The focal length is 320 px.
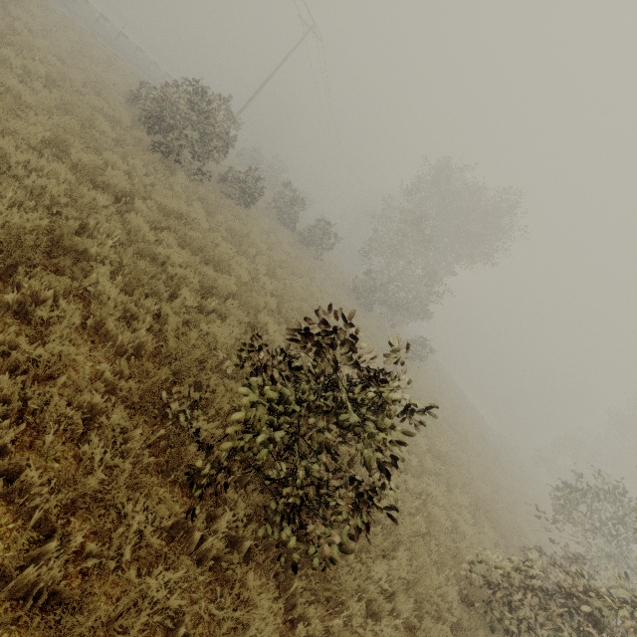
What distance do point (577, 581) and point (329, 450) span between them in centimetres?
660

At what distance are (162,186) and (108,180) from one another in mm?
3343

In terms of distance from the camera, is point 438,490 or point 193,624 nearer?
point 193,624

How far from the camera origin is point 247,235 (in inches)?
557

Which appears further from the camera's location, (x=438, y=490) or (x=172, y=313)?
(x=438, y=490)

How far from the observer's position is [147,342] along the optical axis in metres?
4.74

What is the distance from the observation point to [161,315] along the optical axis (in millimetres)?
5625

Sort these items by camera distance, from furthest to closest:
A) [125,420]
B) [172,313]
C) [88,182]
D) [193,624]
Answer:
[88,182] > [172,313] > [125,420] > [193,624]

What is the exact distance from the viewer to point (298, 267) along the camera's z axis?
16.8 meters

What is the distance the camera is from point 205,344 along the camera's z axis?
5.82 metres

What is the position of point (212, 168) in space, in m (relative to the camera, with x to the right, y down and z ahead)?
(-5.72, -8.08, 17.19)

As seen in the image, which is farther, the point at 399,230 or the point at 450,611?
the point at 399,230

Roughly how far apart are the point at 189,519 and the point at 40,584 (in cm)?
129

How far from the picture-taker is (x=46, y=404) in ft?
10.8

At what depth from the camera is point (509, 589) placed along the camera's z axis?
600 cm

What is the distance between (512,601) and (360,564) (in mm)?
3940

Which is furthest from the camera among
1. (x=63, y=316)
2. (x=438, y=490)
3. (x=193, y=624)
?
(x=438, y=490)

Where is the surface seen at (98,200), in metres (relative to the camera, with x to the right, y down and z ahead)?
(-4.37, -2.34, 6.32)

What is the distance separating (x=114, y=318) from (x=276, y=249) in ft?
34.9

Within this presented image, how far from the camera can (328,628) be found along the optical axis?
383 cm

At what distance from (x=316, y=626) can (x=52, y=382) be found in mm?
3995

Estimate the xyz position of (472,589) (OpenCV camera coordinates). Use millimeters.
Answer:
(3287, 5798, 6809)
